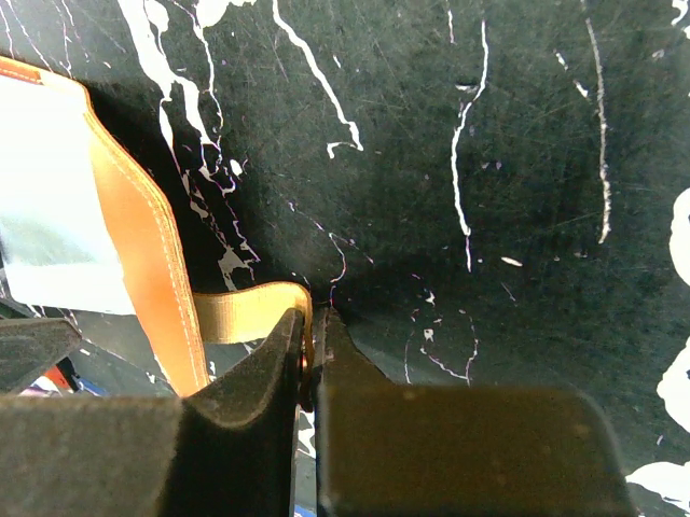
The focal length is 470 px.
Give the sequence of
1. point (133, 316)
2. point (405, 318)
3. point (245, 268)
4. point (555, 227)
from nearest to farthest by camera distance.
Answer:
point (555, 227)
point (405, 318)
point (245, 268)
point (133, 316)

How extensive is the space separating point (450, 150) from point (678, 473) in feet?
0.32

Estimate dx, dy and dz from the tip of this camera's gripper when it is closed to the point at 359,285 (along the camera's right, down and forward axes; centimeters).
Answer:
(1.5, -1.1, -1.3)

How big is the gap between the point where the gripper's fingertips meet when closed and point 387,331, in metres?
0.03

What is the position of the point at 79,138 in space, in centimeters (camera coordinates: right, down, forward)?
(-8.9, -4.0, 15.3)

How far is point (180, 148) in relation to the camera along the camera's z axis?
0.14 metres

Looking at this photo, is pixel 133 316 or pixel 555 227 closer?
pixel 555 227

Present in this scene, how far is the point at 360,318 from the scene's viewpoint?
0.472ft

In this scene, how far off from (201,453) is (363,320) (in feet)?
0.33

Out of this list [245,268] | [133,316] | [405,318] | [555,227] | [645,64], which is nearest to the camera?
[645,64]

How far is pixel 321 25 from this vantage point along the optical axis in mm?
98

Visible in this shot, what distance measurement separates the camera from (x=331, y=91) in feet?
0.35

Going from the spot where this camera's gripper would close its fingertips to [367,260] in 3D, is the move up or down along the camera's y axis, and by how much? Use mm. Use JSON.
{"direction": "up", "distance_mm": 19}

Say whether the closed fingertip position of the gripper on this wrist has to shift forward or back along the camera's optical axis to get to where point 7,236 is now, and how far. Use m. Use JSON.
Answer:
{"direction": "forward", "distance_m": 0.039}

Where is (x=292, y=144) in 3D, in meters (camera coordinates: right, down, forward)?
(-0.013, -0.029, 0.120)

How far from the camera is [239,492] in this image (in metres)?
0.06

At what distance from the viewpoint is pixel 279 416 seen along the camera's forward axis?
84 mm

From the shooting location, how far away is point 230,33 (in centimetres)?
11.1

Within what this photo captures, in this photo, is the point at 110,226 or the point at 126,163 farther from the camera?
the point at 110,226

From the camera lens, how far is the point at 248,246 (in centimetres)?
15.2

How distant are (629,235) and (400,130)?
50 millimetres

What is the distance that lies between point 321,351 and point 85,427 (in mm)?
75

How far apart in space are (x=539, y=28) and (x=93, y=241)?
16.7cm

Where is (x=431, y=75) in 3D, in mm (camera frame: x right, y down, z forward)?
(17, -36, 93)

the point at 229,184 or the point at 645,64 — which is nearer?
the point at 645,64

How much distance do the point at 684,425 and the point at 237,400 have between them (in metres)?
0.10

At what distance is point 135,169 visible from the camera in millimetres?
141
